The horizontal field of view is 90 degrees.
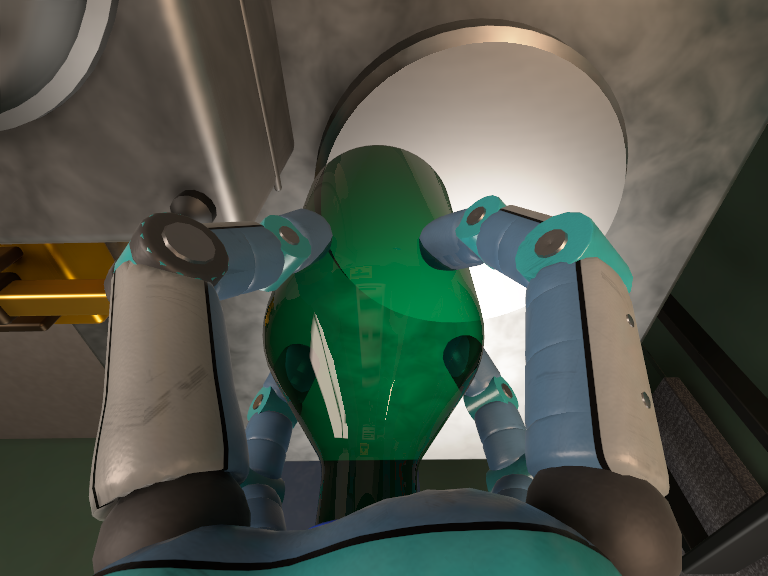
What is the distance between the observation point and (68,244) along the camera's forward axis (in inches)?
16.01

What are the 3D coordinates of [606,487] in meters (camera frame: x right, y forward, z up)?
(0.024, 0.041, -0.022)

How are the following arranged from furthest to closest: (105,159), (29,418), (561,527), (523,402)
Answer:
(29,418) > (523,402) > (105,159) > (561,527)

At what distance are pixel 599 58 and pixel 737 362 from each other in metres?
1.435

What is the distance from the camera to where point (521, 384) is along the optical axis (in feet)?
2.088

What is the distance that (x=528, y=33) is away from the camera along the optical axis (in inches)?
11.73

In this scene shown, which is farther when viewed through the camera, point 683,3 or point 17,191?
point 683,3

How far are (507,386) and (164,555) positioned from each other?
0.387 feet

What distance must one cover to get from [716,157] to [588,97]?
201mm

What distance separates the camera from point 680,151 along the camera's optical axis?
396 mm

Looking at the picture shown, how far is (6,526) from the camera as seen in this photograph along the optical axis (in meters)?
1.959

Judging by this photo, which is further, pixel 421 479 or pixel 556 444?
pixel 421 479

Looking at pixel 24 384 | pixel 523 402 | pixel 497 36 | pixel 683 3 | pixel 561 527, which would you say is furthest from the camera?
pixel 24 384

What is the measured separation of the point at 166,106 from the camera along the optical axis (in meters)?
0.197

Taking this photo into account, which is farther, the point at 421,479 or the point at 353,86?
the point at 421,479

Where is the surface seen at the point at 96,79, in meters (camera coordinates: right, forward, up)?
(-0.142, 0.189, 0.103)

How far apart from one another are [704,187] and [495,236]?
0.481 meters

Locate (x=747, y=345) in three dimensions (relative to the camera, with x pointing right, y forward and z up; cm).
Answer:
(118.1, 124.2, -18.7)

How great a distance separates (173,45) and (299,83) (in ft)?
0.634

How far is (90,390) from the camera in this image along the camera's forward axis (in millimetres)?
2044

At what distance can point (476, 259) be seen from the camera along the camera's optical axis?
99mm

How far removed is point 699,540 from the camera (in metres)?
1.203

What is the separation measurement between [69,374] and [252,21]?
2.367m
